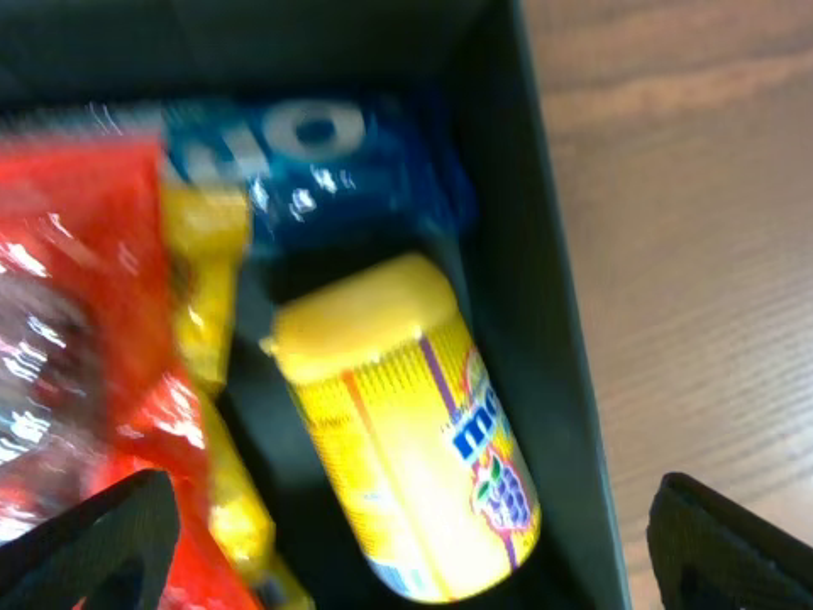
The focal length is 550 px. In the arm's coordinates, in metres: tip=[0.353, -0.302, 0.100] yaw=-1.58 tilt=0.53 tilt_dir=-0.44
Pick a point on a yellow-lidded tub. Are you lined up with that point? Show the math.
Yellow-lidded tub: pixel (373, 348)
Spot straight below the gripper: (361, 439)
Gap right in the picture ~ 0.002 m
Gap up in the picture ~ 0.024 m
Picture right, in the arm's axes = (cos(yaw), sin(yaw)) = (cos(-1.58), sin(-1.58)) = (-0.009, -1.000)
Picture up, in the arm's axes = (-sin(yaw), cos(yaw)) = (1.000, -0.009)
Move = gap right * picture right + gap up * picture up = 0.002 * (-0.009, -1.000) + 0.024 * (1.000, -0.009) = (0.024, -0.002) m
Target = tip + move = (0.353, -0.302) + (0.024, -0.002) = (0.377, -0.304) m
Length of the move = sqrt(0.024**2 + (-0.002)**2) = 0.024 m
Lined up (within 0.02 m)? 0.024 >= 0.02, so no
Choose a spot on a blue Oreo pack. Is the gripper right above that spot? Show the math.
Blue Oreo pack: pixel (342, 161)
Spot straight below the gripper: (361, 439)
Gap right in the picture ~ -0.005 m
Gap up in the picture ~ 0.076 m
Picture right, in the arm's axes = (cos(yaw), sin(yaw)) = (cos(-1.58), sin(-1.58)) = (-0.009, -1.000)
Picture up, in the arm's axes = (-sin(yaw), cos(yaw)) = (1.000, -0.009)
Move = gap right * picture right + gap up * picture up = -0.005 * (-0.009, -1.000) + 0.076 * (1.000, -0.009) = (0.076, 0.004) m
Target = tip + move = (0.353, -0.302) + (0.076, 0.004) = (0.429, -0.298) m
Length of the move = sqrt(0.076**2 + 0.004**2) = 0.076 m
Lined up (within 0.02 m)? 0.076 >= 0.02, so no
